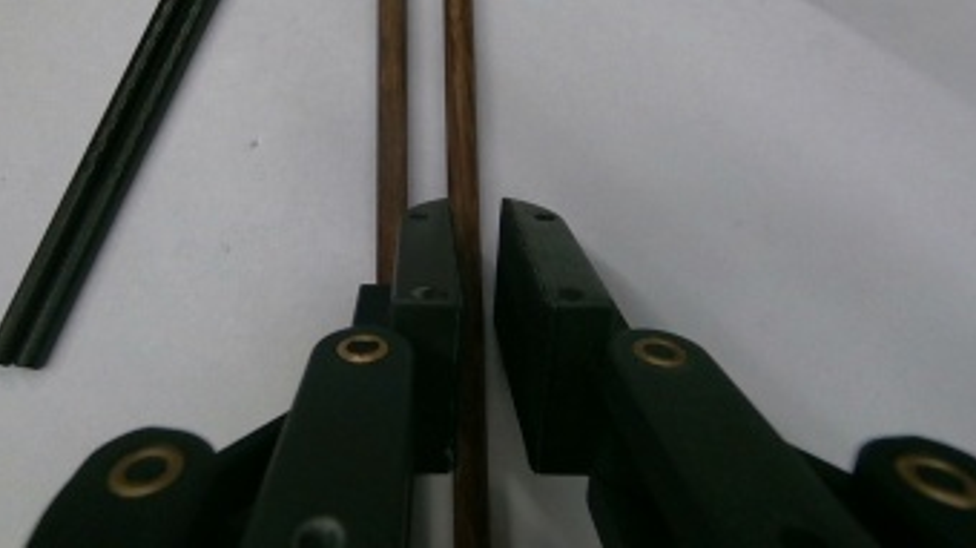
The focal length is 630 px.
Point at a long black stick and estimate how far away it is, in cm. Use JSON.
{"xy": [61, 265], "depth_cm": 11.3}
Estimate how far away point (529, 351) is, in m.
0.08
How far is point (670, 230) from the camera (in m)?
0.12
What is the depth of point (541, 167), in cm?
12.1
